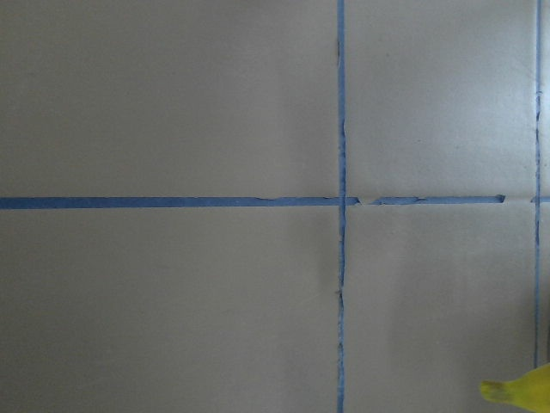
The spot at (242, 315) is at a depth of 17 inches.
The spot at (377, 73) is at a depth of 20 inches.
The spot at (430, 85) is at a depth of 21 inches.
The spot at (6, 390) is at a depth of 13 inches.
The spot at (74, 150) is at a depth of 14 inches.
The spot at (128, 169) is at a depth of 15 inches.
distance from the spot at (128, 169) to the spot at (430, 85) is roughly 16 inches
The distance between the lens and the spot at (235, 145) is 16 inches.
